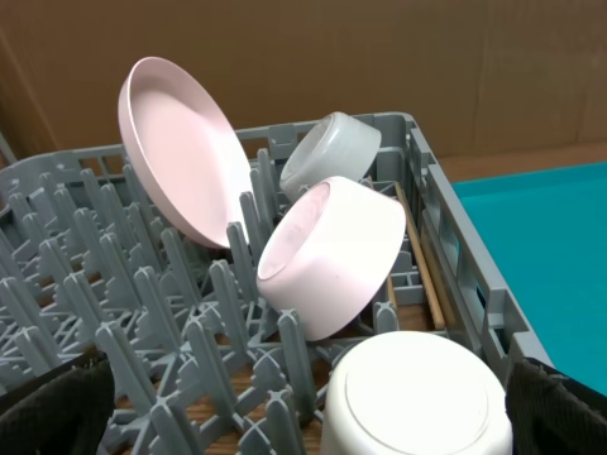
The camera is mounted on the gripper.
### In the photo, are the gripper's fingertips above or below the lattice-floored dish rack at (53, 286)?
In the photo, the gripper's fingertips are below the lattice-floored dish rack at (53, 286).

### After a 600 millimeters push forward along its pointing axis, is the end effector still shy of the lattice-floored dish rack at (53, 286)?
no

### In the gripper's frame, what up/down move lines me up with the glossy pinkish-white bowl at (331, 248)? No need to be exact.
It's 42 millimeters down in the gripper's frame.

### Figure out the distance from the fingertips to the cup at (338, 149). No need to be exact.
Looks like 297 millimeters.

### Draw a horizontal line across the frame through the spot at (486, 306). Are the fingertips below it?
Yes.

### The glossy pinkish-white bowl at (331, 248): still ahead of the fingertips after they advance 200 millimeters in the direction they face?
no

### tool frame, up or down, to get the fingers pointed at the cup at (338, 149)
For pointing at the cup at (338, 149), the required vertical shift in the gripper frame is down.

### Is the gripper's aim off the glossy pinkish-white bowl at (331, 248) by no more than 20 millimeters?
no

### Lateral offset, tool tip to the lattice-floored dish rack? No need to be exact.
It's 256 millimeters to the left.

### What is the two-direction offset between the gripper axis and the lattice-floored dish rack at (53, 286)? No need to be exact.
It's 256 millimeters to the left and 156 millimeters down in the gripper's frame.

